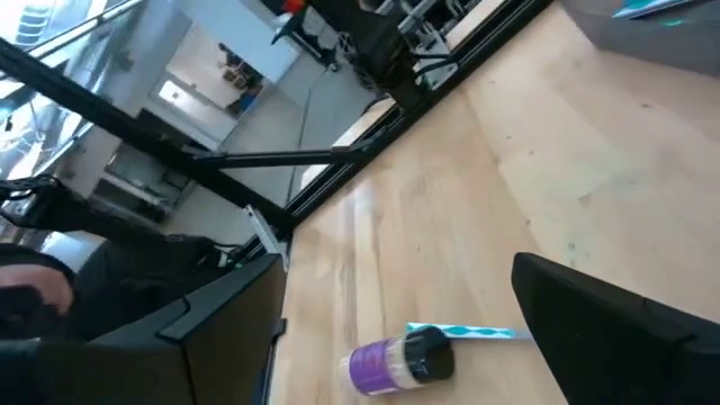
The approach depth from the fingertips to the purple-labelled bottle located at (396,365) is about 15.0 centimetres.
To point straight at the purple-labelled bottle located at (396,365), the robot's hand shifts in its camera picture down.
